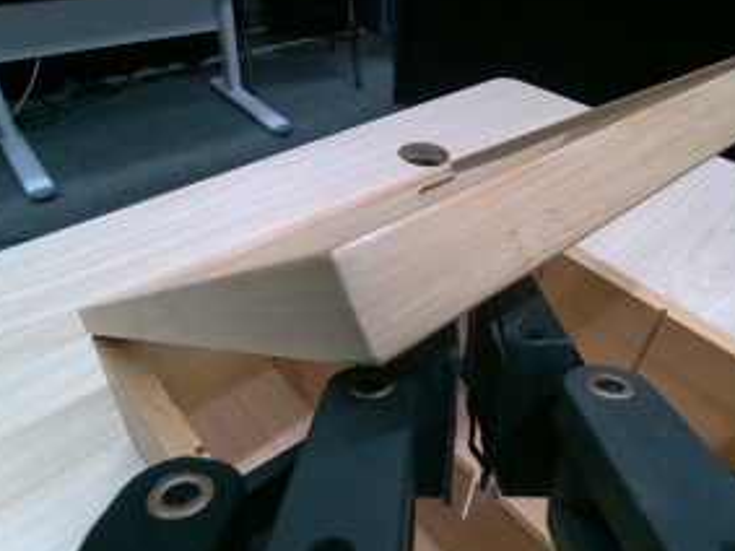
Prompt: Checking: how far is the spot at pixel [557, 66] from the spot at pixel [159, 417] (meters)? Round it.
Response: Best guess: 1.28 meters.

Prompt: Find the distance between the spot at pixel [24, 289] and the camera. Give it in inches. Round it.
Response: Approximately 15 inches.

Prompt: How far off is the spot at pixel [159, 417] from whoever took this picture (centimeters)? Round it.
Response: 21 centimeters.

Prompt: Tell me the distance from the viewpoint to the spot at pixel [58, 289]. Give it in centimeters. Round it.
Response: It's roughly 38 centimeters from the lens.

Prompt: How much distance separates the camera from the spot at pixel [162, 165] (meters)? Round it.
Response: Roughly 1.81 meters.

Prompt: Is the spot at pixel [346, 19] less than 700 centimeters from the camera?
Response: yes

